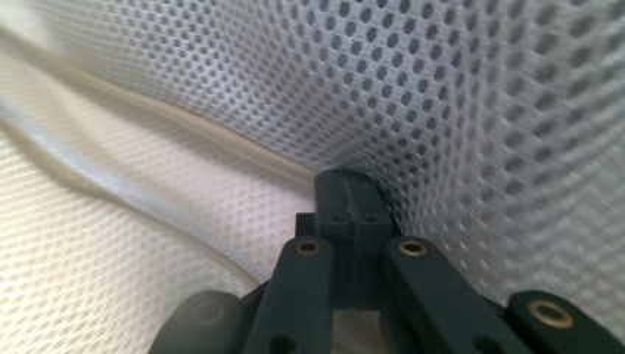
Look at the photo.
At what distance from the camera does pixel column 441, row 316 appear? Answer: 2.1 inches
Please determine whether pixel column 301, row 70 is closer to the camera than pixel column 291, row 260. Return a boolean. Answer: False
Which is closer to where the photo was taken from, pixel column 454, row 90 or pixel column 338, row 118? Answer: Pixel column 454, row 90
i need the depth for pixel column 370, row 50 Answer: 3.0 inches
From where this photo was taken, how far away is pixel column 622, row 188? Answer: 2.5 inches
